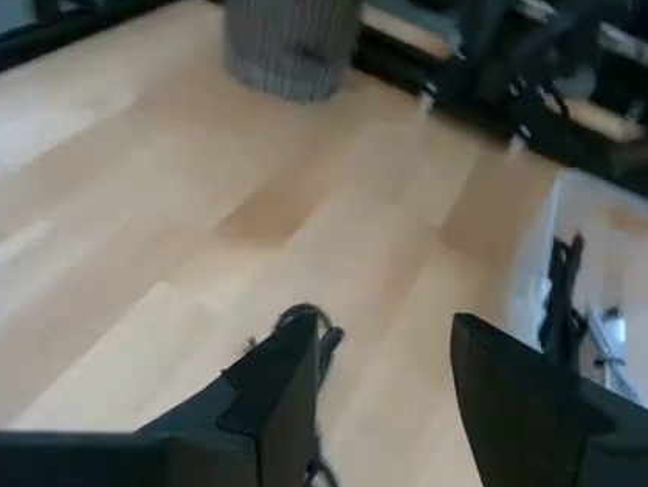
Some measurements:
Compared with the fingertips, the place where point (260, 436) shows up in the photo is lower.
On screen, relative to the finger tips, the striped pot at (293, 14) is higher.
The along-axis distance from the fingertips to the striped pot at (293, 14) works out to 38 centimeters.
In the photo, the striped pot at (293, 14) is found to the left of the gripper.
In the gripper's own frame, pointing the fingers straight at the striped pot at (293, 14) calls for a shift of 5 centimeters to the left and 10 centimeters up.
